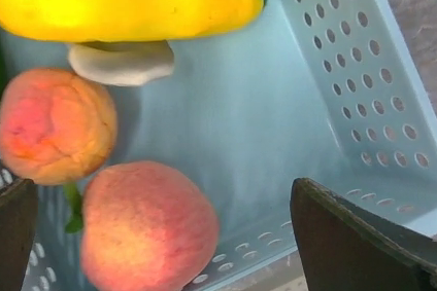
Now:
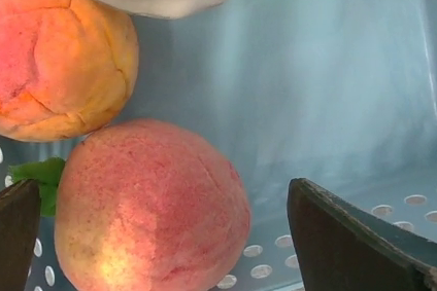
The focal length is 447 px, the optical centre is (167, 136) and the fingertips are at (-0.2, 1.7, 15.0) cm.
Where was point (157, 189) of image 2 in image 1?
[161, 194]
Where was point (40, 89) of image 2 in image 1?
[55, 137]
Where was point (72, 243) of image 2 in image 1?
[103, 237]
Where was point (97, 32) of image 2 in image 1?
[89, 98]
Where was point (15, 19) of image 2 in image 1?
[36, 93]
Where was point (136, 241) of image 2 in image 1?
[152, 228]
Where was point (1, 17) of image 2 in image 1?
[27, 93]
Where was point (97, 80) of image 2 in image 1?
[91, 129]
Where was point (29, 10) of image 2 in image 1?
[44, 87]
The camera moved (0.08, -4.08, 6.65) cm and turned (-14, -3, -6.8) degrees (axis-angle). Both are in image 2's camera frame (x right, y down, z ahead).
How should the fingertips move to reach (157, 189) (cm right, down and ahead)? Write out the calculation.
Same point in image 1: (161, 194)
Lens distortion: small
With the camera's turn undone = (161, 194) rotated by (14, 3, 6.8) degrees = (184, 85)
Disparity in y = 85 − 189 = -104 px
Pixels from centre = 85 − 136 = -51 px
Depth = (focal length × move down − pixels from centre × move ahead) ÷ disparity = (447 × (-4.08) − (-51) × 6.65) ÷ (-104) = (-1823.76 − (-339.15)) ÷ (-104) = -1484.61 ÷ (-104) = 14.3 cm
Right of the camera = (x − centre x) × depth ÷ focal length = (157 − 167) × 14.3 ÷ 447 = -0.3 cm
Down from the camera = (y − centre y) × depth ÷ focal length = (189 − 136) × 14.3 ÷ 447 = 1.7 cm
Offset = (right, down, depth) − fingertips = (-0.3, 1.7, 14.3) − (-0.2, 1.7, 15.0) = (-0.1, 0.0, -0.7) cm
Between the fingers? yes
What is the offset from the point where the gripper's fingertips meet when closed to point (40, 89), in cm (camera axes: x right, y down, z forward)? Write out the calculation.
Same point in image 1: (55, 137)
Lens distortion: small
With the camera's turn undone = (55, 137) rotated by (14, 3, 6.8) degrees = (84, 14)
Disparity in y = 14 − 89 = -75 px
Pixels from centre = 14 − 136 = -122 px
Depth = (focal length × move down − pixels from centre × move ahead) ÷ disparity = (447 × (-4.08) − (-122) × 6.65) ÷ (-75) = (-1823.76 − (-811.3)) ÷ (-75) = -1012.46 ÷ (-75) = 13.5 cm
Right of the camera = (x − centre x) × depth ÷ focal length = (40 − 167) × 13.5 ÷ 447 = -3.8 cm
Down from the camera = (y − centre y) × depth ÷ focal length = (89 − 136) × 13.5 ÷ 447 = -1.4 cm
Offset = (right, down, depth) − fingertips = (-3.8, -1.4, 13.5) − (-0.2, 1.7, 15.0) = (-3.6, -3.1, -1.5) cm
Between the fingers? no
